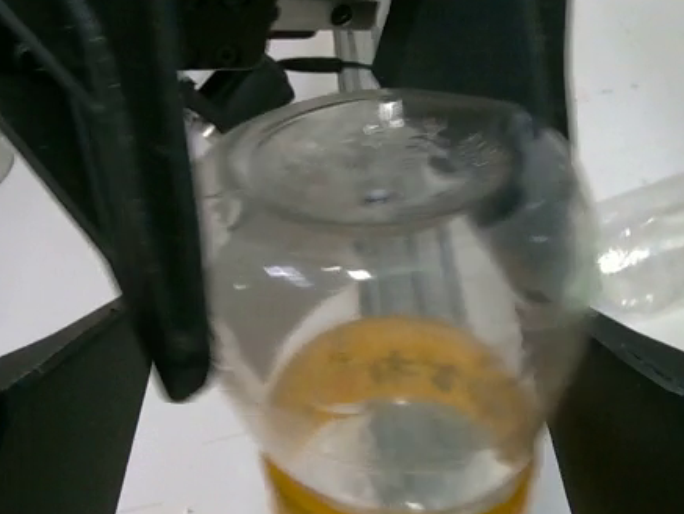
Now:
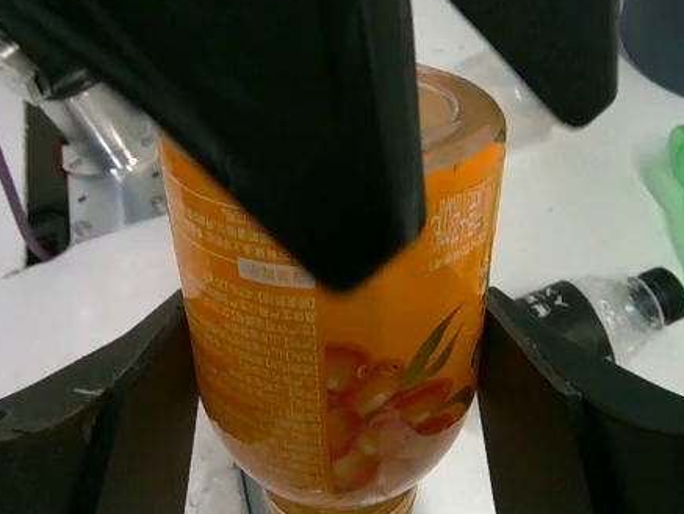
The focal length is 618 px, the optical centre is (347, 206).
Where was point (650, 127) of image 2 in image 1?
out of view
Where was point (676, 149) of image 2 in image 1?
out of view
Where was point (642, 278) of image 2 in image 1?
out of view
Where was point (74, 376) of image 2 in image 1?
on the gripper
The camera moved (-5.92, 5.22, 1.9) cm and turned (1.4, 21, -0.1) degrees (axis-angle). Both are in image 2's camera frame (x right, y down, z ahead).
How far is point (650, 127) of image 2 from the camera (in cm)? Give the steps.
Match in image 1: out of view, so can't triangulate
Depth by eye ≈ 44.5 cm
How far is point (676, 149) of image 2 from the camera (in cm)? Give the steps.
Match in image 1: out of view, so can't triangulate
Depth by eye ≈ 38.4 cm
